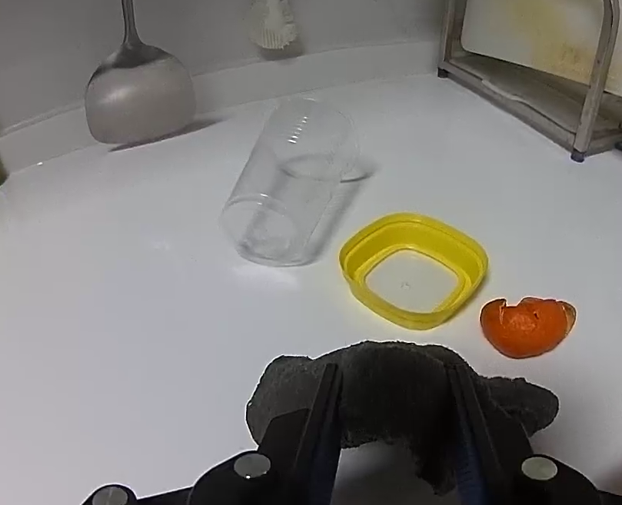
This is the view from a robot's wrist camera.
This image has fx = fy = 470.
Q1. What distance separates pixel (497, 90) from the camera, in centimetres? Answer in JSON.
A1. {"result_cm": 42.3}

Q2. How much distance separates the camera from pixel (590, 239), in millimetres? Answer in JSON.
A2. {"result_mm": 275}

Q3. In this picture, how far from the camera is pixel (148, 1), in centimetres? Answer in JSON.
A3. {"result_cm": 35.9}

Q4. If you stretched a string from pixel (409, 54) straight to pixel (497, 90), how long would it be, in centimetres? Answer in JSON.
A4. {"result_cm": 11.7}

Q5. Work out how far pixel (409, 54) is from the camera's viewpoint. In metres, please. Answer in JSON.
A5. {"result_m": 0.488}

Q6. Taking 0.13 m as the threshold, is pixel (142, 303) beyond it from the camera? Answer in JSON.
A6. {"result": true}

